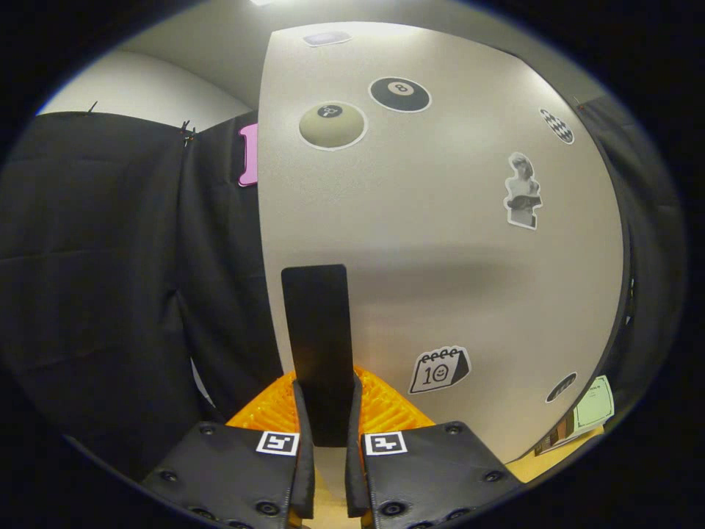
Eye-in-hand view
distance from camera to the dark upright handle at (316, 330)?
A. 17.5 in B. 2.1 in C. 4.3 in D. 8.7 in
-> C.
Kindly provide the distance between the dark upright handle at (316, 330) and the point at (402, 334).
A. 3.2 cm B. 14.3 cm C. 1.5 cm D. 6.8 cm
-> D.
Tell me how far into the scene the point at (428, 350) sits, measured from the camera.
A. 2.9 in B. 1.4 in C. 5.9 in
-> C.
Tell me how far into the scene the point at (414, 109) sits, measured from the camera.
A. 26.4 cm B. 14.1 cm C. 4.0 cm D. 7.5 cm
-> B.
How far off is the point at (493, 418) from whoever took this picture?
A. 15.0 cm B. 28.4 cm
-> A.
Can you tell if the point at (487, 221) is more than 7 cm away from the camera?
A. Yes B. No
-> A.
